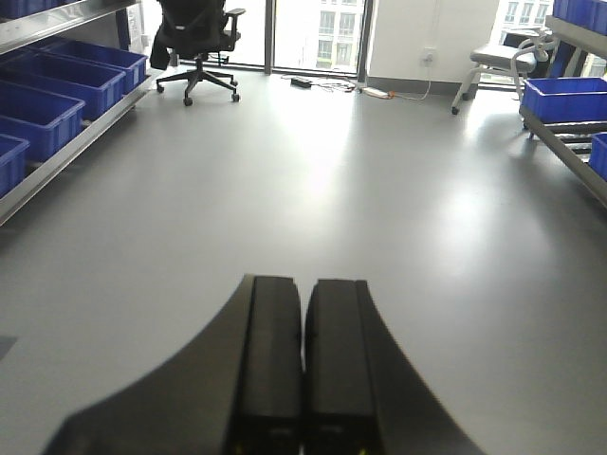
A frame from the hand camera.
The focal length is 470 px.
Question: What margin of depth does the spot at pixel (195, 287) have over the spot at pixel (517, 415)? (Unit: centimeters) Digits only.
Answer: 37

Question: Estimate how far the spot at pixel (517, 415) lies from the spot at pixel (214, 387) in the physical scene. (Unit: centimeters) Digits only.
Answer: 141

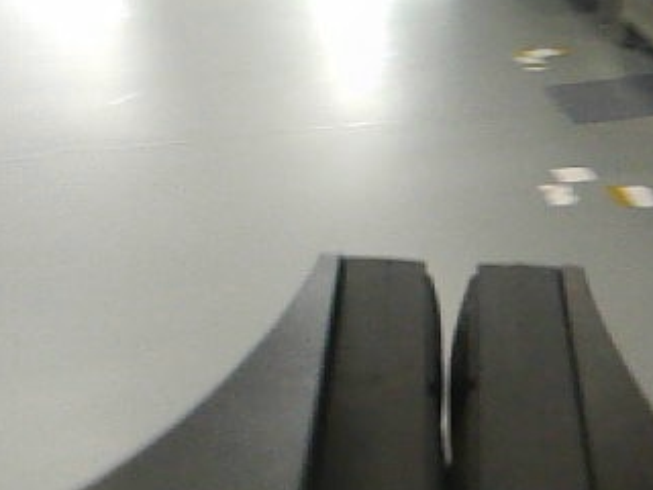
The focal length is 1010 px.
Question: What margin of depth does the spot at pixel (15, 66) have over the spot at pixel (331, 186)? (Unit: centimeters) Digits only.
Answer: 36

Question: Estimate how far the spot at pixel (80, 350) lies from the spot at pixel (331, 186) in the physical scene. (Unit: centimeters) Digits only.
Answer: 55

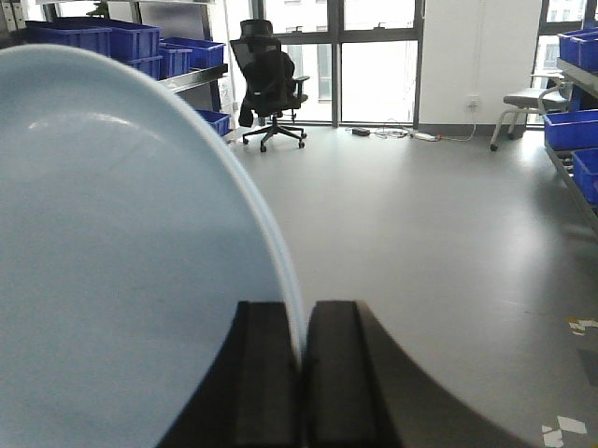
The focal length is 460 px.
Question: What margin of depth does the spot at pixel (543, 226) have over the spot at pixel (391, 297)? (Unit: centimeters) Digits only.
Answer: 53

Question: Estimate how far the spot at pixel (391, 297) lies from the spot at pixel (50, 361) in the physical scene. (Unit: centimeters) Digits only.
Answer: 183

